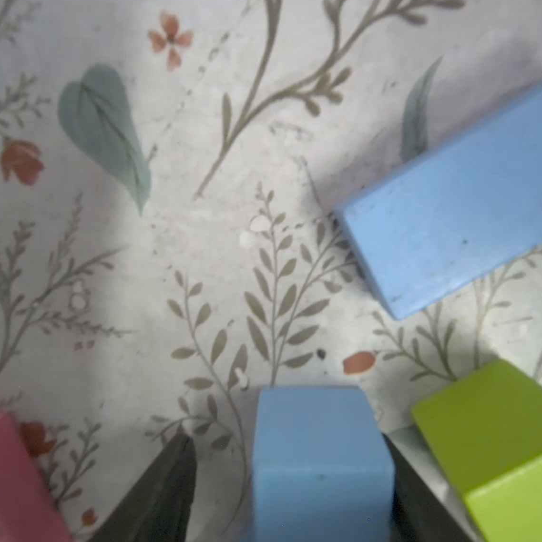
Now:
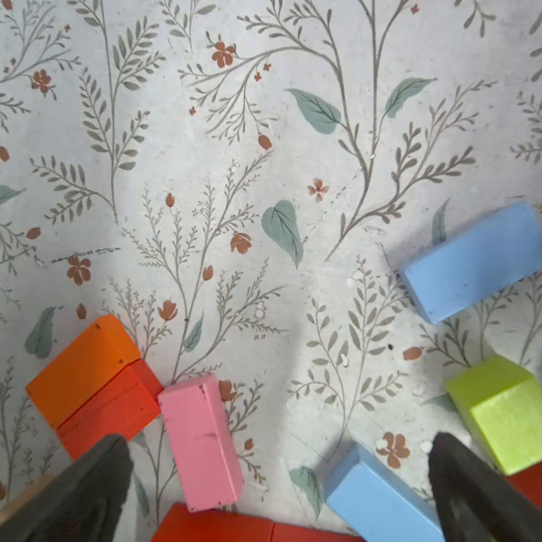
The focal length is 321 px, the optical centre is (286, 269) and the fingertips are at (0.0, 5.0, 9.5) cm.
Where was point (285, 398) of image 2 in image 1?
[143, 445]
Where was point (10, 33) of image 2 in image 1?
out of view
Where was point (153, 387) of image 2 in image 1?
out of view
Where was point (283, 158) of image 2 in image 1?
out of view
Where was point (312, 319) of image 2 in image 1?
[180, 310]
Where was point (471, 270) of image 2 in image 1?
[478, 215]
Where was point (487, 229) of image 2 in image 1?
[510, 128]
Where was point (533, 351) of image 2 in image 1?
out of view
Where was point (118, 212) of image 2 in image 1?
out of view
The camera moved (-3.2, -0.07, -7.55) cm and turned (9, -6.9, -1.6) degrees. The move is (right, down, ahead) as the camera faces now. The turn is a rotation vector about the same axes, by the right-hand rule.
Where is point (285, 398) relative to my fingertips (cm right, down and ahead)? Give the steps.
Match in image 1: (143, 445)
Lens distortion: small
Without the rotation = (143, 445) rotated by (-9, 6.9, 1.6) degrees = (169, 502)
Disparity in x = 169 - 285 = -116 px
Pixels from centre = 169 - 286 = -117 px
Depth = (focal length * move right - pixels from centre * move ahead) / disparity = (321 * (-3.2) - (-117) * (-7.55)) / (-116) = (-1027.2 - 883.35) / (-116) = -1910.55 / (-116) = 16.5 cm
Right of the camera: about 0.0 cm
Down from the camera: about 6.3 cm
Offset = (right, down, depth) - fingertips = (0.0, 6.3, 16.5) - (0.0, 5.0, 9.5) = (0.0, 1.3, 7.0) cm
Would the fingertips close on that exact spot? no
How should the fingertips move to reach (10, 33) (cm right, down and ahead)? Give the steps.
Match in image 1: out of view, so can't triangulate
Depth: about 18.0 cm
Right of the camera: about -15.5 cm
Down from the camera: about -12.5 cm
Offset = (right, down, depth) - fingertips = (-15.5, -12.5, 18.0) - (0.0, 5.0, 9.5) = (-15.5, -17.5, 8.5) cm
Would the fingertips close on that exact spot? no
